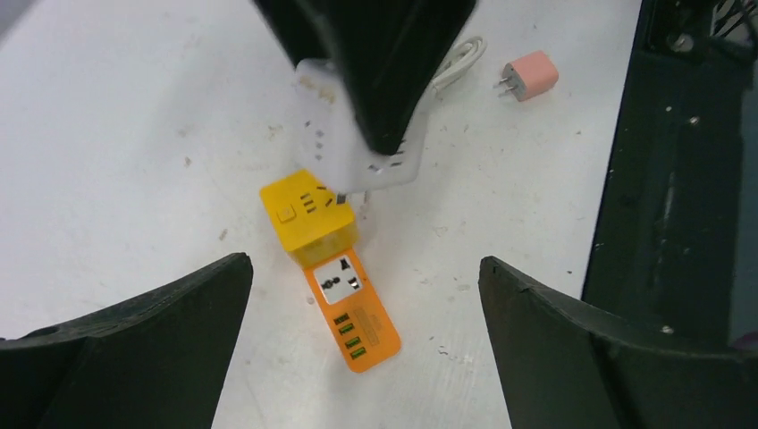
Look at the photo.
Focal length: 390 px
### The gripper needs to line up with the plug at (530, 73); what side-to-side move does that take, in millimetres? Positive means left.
-167

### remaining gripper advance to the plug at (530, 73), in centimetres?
30.4

